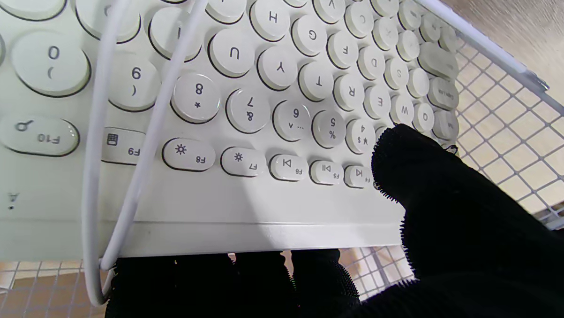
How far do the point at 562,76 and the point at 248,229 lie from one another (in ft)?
1.305

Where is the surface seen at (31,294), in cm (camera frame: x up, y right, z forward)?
(-16.3, -30.1, 29.6)

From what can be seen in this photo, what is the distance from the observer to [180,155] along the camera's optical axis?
0.085m

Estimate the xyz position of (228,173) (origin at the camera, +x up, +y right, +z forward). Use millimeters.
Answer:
(-5, -19, 92)

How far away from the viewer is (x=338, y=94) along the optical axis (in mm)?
109

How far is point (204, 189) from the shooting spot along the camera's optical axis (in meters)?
0.090

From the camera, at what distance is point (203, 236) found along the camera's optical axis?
9.0 cm

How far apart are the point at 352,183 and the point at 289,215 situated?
0.031m

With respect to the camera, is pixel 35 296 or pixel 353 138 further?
pixel 35 296

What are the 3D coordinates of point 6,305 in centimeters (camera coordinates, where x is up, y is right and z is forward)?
(-16.9, -31.8, 28.1)

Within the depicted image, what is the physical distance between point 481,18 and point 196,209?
260 millimetres

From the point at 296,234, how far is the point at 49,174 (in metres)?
0.083

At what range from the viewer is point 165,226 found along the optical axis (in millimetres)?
85

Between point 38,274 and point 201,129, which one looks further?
point 38,274

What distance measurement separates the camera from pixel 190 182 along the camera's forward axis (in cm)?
8.8

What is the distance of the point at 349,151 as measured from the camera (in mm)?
113

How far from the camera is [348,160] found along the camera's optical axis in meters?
0.112

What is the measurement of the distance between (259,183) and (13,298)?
39.4 cm

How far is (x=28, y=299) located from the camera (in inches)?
11.51

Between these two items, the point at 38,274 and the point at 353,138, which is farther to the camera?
the point at 38,274
